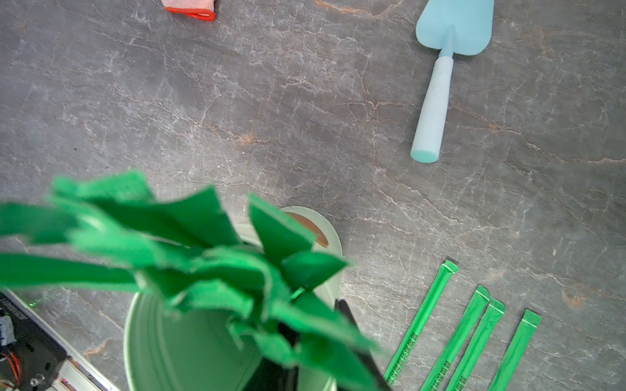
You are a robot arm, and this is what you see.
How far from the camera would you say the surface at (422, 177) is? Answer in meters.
0.239
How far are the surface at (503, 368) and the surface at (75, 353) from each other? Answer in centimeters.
51.3
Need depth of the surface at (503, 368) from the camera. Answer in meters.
0.225
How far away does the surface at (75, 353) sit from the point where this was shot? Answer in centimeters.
28.9
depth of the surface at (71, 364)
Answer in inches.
11.4
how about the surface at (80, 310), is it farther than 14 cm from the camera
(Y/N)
Y.
